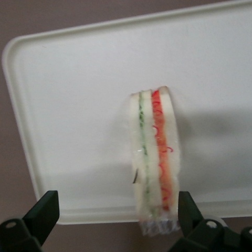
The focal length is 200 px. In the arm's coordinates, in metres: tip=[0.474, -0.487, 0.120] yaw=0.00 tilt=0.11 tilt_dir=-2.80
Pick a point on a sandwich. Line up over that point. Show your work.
Sandwich: pixel (154, 163)
Going straight down, the gripper lands at: (134, 150)
Error right in the picture ~ 0.027 m
Error up in the picture ~ 0.012 m (measured parallel to the ground, though from here the point appears below the landing spot)
Picture right, in the arm's axes = (cos(yaw), sin(yaw)) = (cos(0.00), sin(0.00)) = (1.000, 0.000)
Picture up, in the arm's axes = (-sin(yaw), cos(yaw)) = (0.000, 1.000)
Move = error right * picture right + error up * picture up = 0.027 * (1.000, 0.000) + 0.012 * (0.000, 1.000) = (0.027, 0.012) m
Target = tip + move = (0.474, -0.487) + (0.027, 0.012) = (0.501, -0.475) m
Length of the move = sqrt(0.027**2 + 0.012**2) = 0.030 m
Lined up before moving (within 0.02 m)? 0.030 >= 0.02, so no
